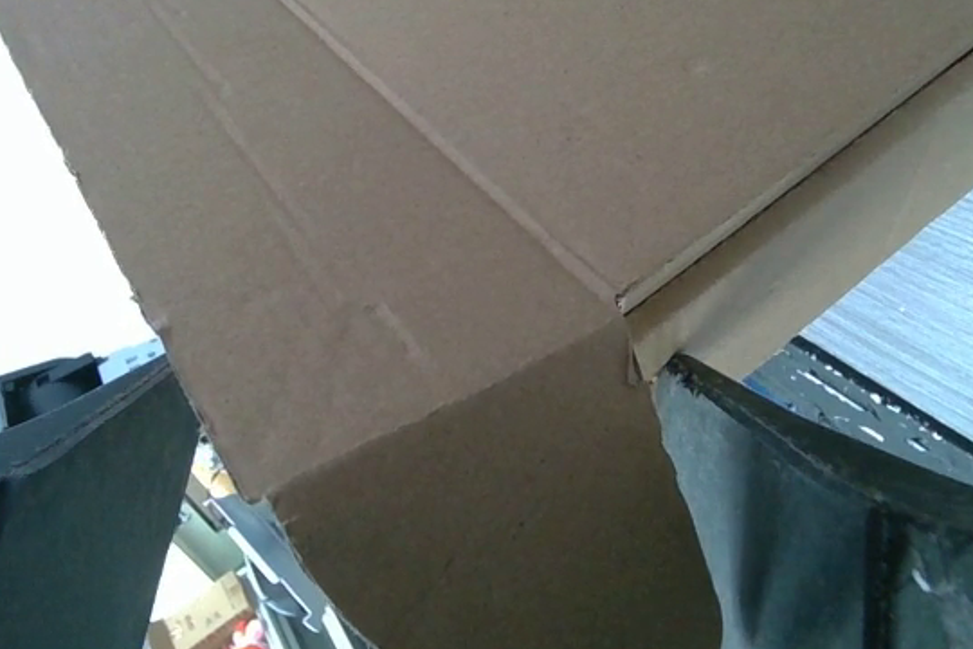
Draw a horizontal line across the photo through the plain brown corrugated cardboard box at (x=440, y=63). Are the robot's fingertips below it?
Yes.
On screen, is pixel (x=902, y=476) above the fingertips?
No.
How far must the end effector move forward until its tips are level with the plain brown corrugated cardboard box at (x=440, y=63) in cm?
3.5 cm.
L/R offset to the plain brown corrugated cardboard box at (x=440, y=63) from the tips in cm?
Right 0.3 cm.
